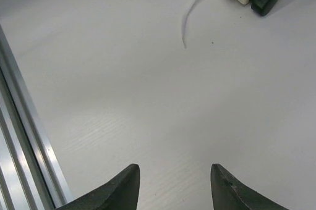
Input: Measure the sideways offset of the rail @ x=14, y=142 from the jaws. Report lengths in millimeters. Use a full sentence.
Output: The left/right displacement of the rail @ x=14, y=142 relative to the tool tip is 249 millimeters to the left.
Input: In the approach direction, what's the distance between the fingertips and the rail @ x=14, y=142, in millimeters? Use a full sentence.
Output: Moving straight along its axis, the tool tip reaches the level of the rail @ x=14, y=142 after 151 millimeters.
